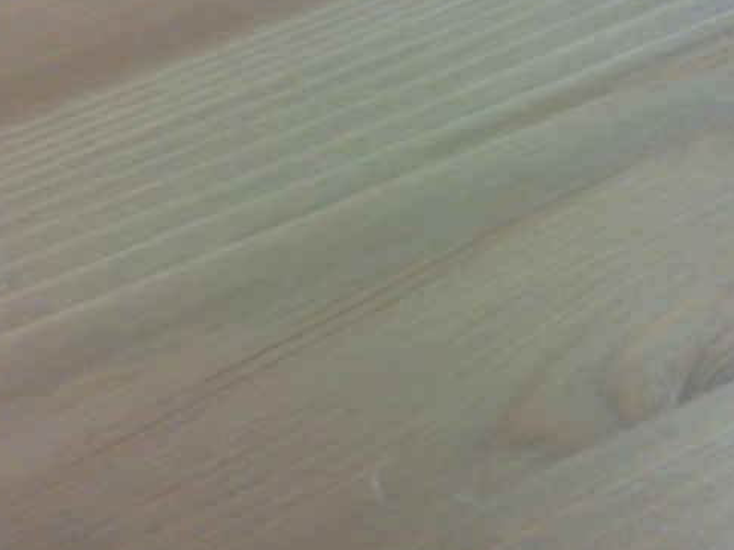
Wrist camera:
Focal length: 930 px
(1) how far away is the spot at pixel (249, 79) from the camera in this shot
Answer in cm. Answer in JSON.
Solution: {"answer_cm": 18.5}
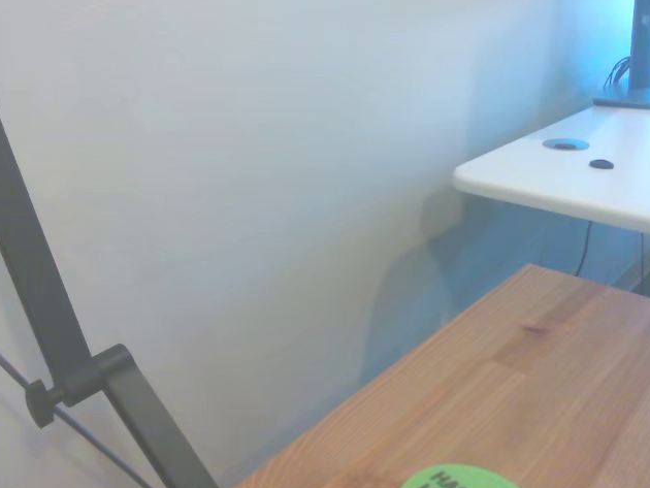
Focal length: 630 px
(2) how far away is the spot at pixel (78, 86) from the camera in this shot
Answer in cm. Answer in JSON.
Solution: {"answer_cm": 57.9}
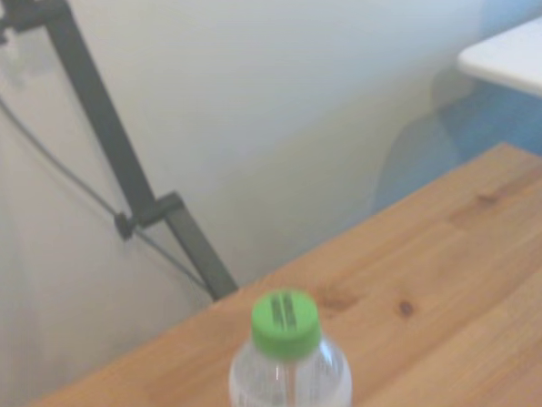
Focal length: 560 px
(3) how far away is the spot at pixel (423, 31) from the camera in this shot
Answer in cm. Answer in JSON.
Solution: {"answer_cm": 98.1}
